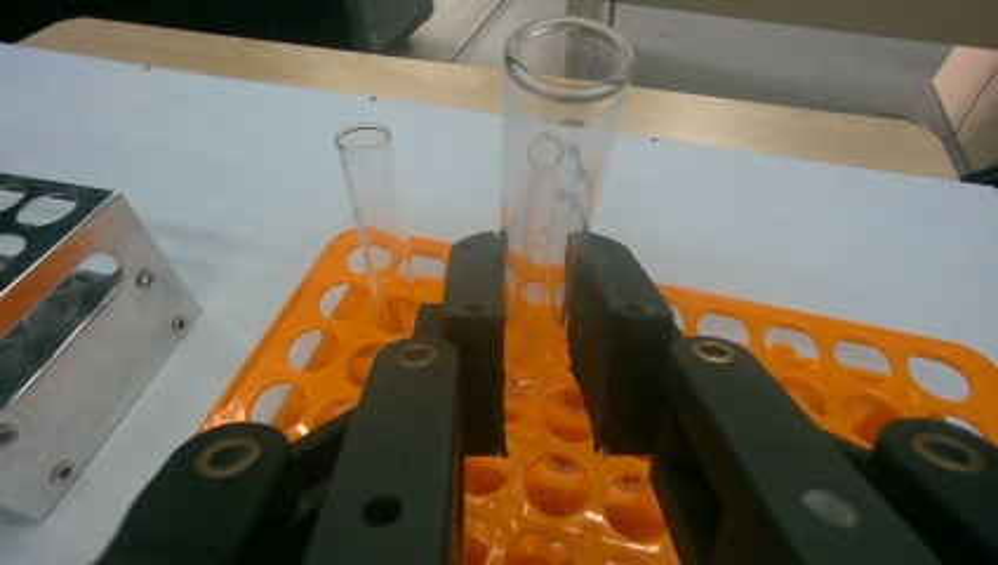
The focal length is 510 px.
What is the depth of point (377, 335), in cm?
17.9
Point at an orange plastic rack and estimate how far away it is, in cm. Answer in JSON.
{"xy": [563, 507], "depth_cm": 14.2}
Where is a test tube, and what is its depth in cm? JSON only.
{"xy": [366, 154], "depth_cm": 14.0}
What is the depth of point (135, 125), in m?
0.355
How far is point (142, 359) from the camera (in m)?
0.217
